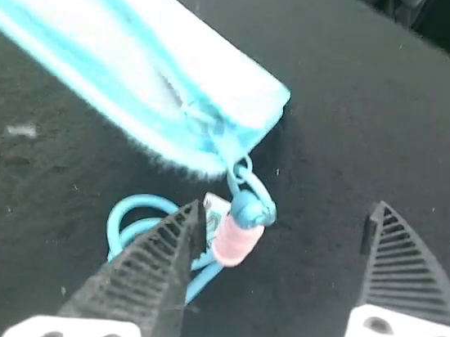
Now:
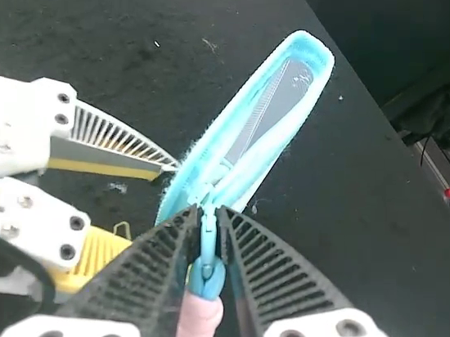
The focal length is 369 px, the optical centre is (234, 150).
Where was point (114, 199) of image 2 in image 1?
[28, 159]
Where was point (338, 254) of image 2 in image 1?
[372, 148]
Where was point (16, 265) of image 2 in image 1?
out of view
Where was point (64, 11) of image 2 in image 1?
out of view
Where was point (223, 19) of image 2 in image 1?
out of view
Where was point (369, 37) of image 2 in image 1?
out of view
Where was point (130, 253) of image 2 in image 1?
on the gripper
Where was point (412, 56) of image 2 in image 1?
out of view
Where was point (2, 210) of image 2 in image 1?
out of view
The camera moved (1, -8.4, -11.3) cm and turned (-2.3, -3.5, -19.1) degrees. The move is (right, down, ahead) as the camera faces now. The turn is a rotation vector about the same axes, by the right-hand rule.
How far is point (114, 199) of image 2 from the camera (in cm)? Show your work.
Same point in image 1: (28, 159)
Lens distortion: small
Corrected for the turn = (28, 159) rotated by (2.3, 3.5, 19.1) degrees = (66, 82)
Shift in y = 82 − 199 = -117 px
Pixels from centre = 82 − 150 = -68 px
Depth = (focal length × move down − pixels from centre × move ahead) / shift = (369 × (-8.4) − (-68) × (-11.3)) / (-117) = (-3099.6 − 768.4) / (-117) = -3868 / (-117) = 33.1 cm
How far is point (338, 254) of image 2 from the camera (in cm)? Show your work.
Same point in image 1: (372, 148)
Lens distortion: small
Corrected for the turn = (372, 148) rotated by (2.3, 3.5, 19.1) degrees = (393, 183)
Shift in y = 183 − 254 = -71 px
Pixels from centre = 183 − 150 = 33 px
Depth = (focal length × move down − pixels from centre × move ahead) / shift = (369 × (-8.4) − 33 × (-11.3)) / (-71) = (-3099.6 − (-372.9)) / (-71) = -2726.7 / (-71) = 38.4 cm
